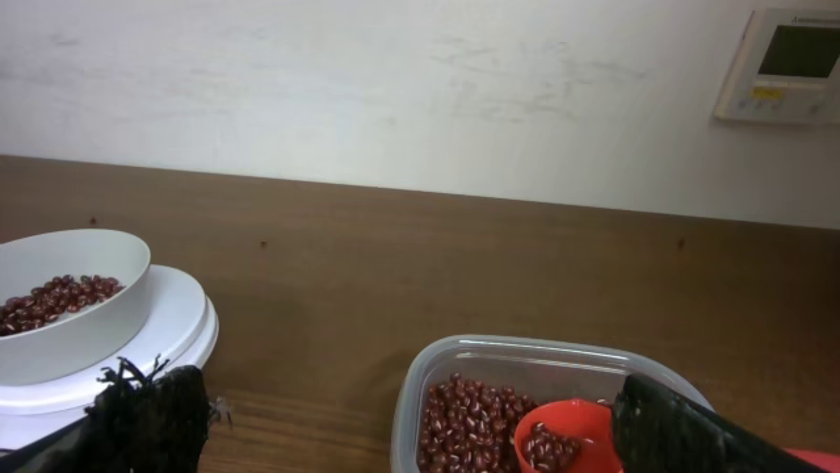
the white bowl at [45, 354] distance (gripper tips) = 9.9 inches.
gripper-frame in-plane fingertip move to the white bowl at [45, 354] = 8.2 inches to the left, 3.4 inches down.
